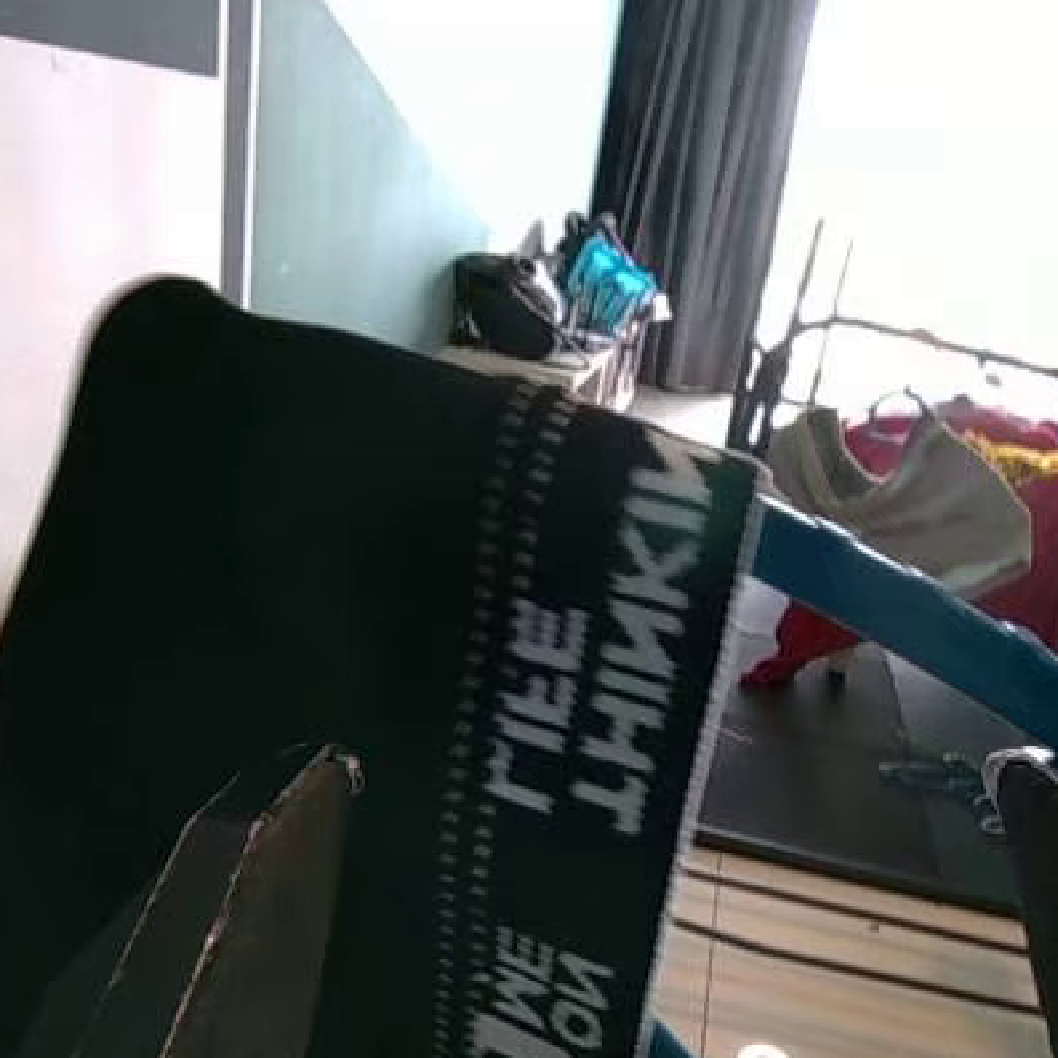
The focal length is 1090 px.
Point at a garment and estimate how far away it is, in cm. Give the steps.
Location: (942, 518)
Opposite edges: (792, 424), (1031, 552)
Size in pixels = √((1031 − 792)² + (552 − 424)²) = 271 px
True size ≈ 27.0 cm
Depth = focal length × true size ÷ size in pixels = 1090 × 27.0 ÷ 271 = 108.6 cm
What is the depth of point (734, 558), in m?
0.13
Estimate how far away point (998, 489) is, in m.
1.02
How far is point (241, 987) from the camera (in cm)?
7.6
